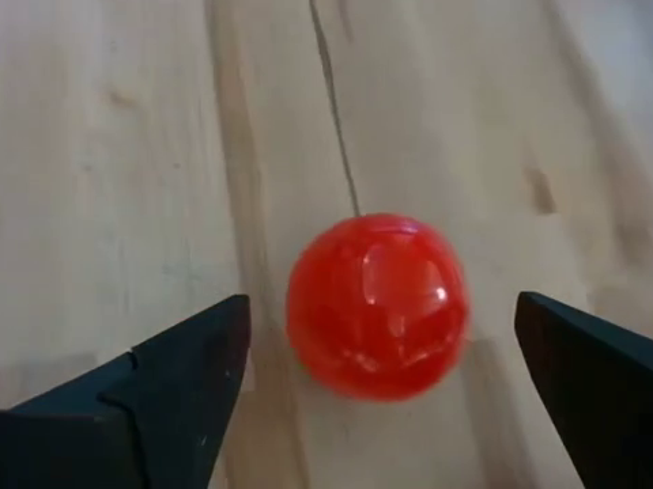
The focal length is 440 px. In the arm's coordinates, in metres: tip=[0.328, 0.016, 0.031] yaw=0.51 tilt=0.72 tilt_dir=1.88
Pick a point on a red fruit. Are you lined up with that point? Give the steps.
Red fruit: at (377, 304)
Spot straight below the gripper: (395, 317)
Gap right in the image ≈ -0.004 m
Gap up in the image ≈ 0.003 m
Image right, in the arm's axes = (cos(yaw), sin(yaw)) = (cos(0.51), sin(0.51)) = (0.873, 0.488)
Image up, in the arm's axes = (-sin(yaw), cos(yaw)) = (-0.488, 0.873)
Move = gap right · image right + gap up · image up = -0.004 · (0.873, 0.488) + 0.003 · (-0.488, 0.873) = (-0.005, 0.001) m
Target = tip + move = (0.328, 0.016) + (-0.005, 0.001) = (0.323, 0.017) m
Length of the move = √((-0.005)² + 0.001²) = 0.005 m
Lined up (within 0.02 m)? 0.005 < 0.02, so yes
